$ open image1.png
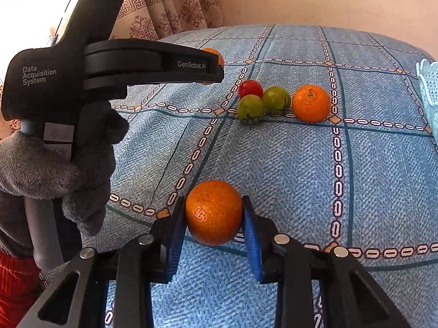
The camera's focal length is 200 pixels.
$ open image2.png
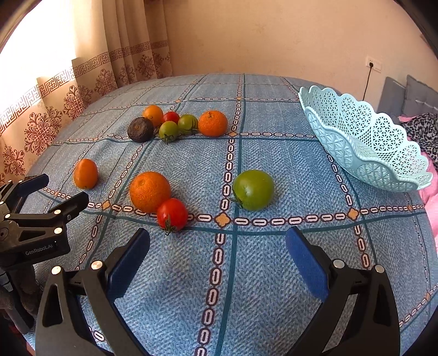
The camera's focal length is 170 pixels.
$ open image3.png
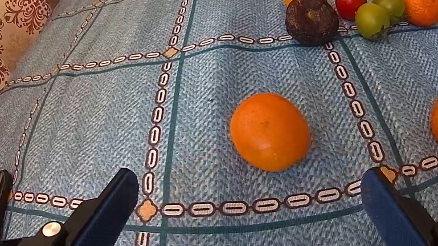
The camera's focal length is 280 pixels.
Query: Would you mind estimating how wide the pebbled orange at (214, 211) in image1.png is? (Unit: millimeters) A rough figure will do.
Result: approx. 32 mm
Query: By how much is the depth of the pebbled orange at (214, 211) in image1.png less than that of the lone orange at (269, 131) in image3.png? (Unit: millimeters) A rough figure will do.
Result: 26 mm
